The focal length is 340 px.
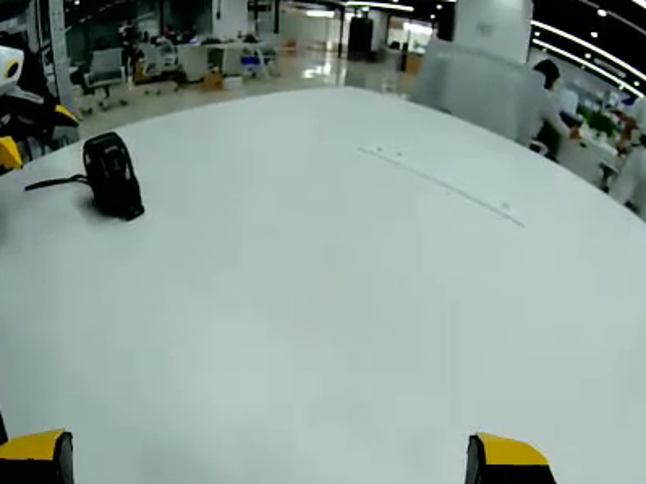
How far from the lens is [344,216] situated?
0.38m

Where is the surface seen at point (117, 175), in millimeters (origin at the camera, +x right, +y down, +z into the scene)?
(-226, -79, 328)

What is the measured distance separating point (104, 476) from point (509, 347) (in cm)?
31.1

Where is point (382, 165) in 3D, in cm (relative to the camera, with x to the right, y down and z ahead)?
(9.6, -11.9, 52.5)

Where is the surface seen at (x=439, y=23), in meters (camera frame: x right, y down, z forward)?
(2.042, -3.585, 4.588)

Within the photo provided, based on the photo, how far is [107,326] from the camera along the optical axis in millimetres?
215

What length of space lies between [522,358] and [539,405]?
0.05m

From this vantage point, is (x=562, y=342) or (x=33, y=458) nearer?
(x=33, y=458)

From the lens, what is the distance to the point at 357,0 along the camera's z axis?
5122mm

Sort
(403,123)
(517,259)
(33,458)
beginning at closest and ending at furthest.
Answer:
(33,458)
(517,259)
(403,123)

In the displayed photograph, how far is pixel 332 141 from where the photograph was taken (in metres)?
0.59

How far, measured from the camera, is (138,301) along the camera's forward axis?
0.788 ft

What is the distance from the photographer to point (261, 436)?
0.566ft

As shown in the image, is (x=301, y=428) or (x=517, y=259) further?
(x=517, y=259)

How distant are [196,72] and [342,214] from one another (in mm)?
4547

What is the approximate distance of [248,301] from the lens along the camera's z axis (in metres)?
0.26

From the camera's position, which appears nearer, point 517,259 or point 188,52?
point 517,259

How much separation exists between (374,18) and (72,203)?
645.0cm

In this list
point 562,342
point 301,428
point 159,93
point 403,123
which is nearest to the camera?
point 301,428

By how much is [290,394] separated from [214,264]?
0.14m

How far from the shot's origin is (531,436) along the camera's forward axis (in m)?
0.19

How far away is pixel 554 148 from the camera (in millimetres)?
1532

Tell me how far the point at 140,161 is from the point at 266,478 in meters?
0.47
